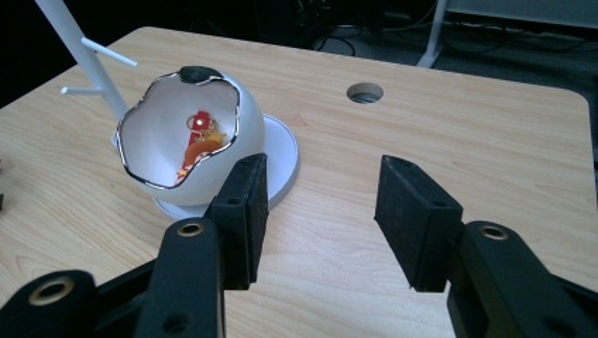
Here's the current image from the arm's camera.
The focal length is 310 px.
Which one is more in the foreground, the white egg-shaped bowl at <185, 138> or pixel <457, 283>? Pixel <457, 283>.
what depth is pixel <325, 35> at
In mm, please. 1824 millimetres.
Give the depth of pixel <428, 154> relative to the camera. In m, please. 0.332 metres.
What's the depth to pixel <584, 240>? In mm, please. 251 millimetres.
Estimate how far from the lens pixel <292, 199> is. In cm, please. 31.3 centimetres.
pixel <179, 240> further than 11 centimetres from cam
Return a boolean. False
